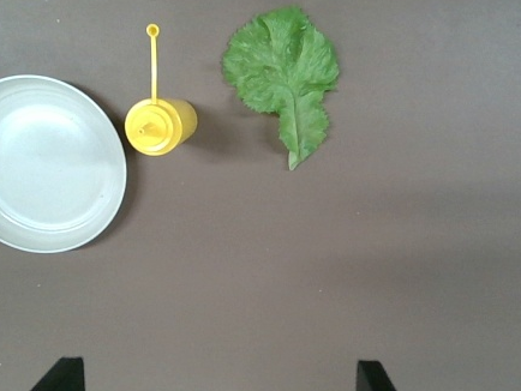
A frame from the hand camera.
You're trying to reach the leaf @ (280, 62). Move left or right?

Right.

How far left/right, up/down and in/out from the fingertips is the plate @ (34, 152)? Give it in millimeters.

236 mm to the left; 73 mm up; 374 mm forward.

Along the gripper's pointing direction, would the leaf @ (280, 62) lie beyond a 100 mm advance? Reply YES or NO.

YES.

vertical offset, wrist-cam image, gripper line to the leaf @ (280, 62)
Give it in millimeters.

169 mm up.

